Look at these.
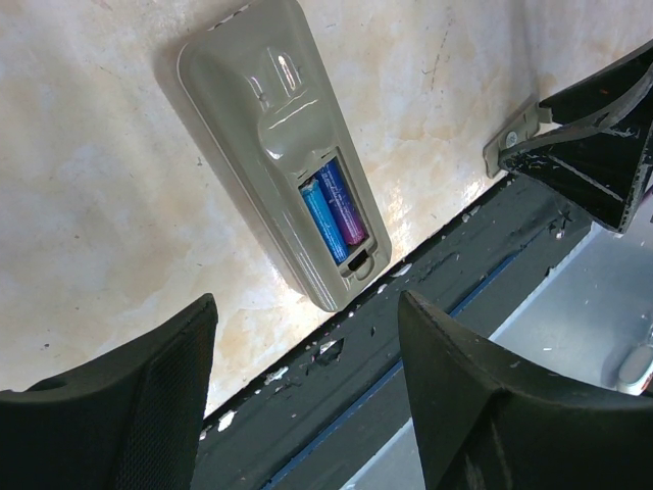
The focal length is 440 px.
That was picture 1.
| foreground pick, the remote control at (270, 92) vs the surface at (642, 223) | The remote control at (270, 92) |
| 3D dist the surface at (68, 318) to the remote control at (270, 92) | 4.1 in |
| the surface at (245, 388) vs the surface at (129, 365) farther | The surface at (245, 388) |
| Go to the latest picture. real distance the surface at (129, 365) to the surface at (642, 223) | 21.8 in |
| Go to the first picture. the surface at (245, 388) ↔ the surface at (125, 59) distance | 6.0 in |
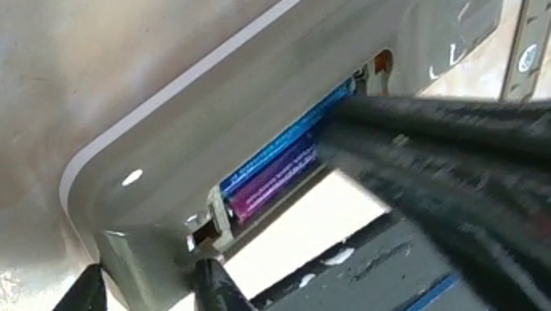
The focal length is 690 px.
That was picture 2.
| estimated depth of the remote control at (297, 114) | 5.9 in |
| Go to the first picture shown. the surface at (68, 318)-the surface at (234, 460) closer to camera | The surface at (68, 318) |
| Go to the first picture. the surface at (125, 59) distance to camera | 5.3 in |
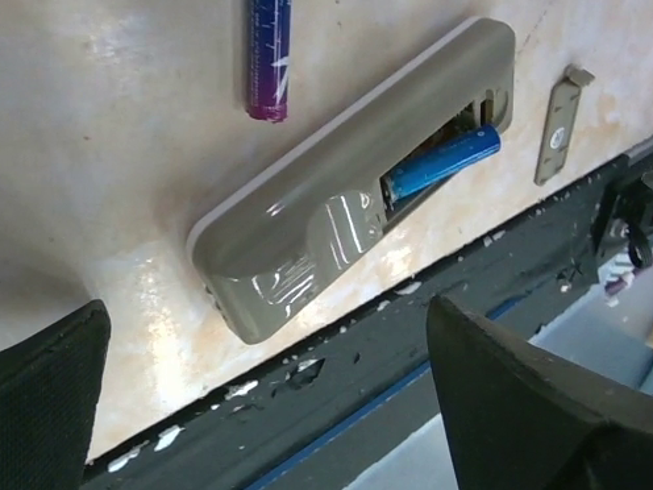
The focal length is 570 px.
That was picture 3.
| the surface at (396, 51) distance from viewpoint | 7.2 in |
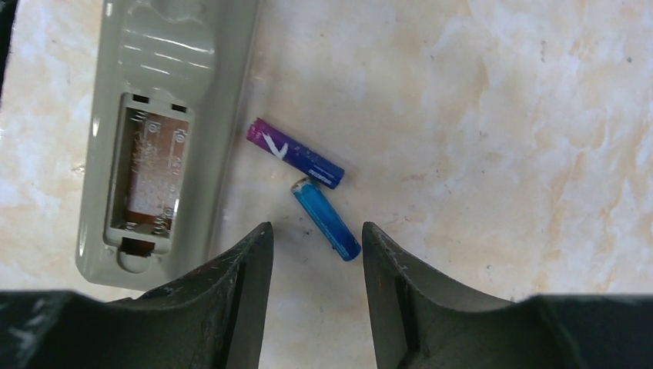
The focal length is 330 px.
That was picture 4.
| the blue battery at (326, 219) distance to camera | 5.7 in |
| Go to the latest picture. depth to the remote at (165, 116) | 4.5 in |
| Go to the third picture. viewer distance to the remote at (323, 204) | 6.3 in |
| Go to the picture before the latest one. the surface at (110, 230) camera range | 5.5 in |
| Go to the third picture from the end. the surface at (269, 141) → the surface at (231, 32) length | 1.1 in |
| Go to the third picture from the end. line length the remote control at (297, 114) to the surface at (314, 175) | 0.8 in |
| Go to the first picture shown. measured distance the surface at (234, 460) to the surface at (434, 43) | 9.1 in |
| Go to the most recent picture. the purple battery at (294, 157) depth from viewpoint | 5.3 in |
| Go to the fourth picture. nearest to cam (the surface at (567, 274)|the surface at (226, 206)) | The surface at (226, 206) |
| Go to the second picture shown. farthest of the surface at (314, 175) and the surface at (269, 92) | The surface at (314, 175) |
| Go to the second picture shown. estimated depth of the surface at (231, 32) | 6.1 in |
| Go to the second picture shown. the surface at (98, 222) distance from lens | 5.0 in |
